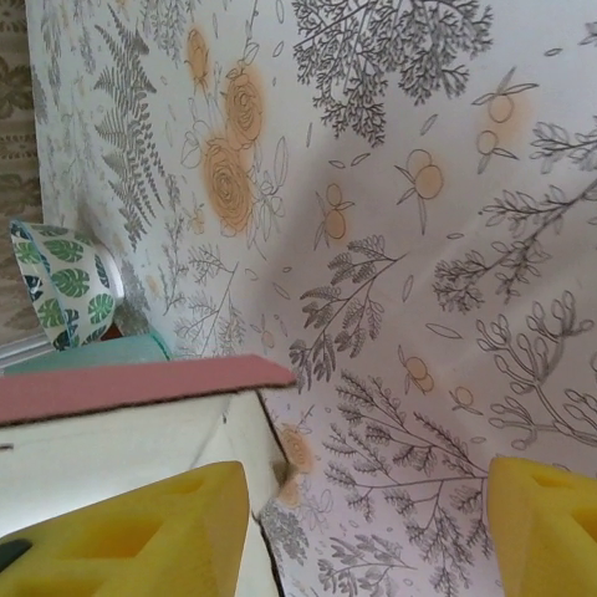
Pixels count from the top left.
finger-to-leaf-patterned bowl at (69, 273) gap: 34 cm
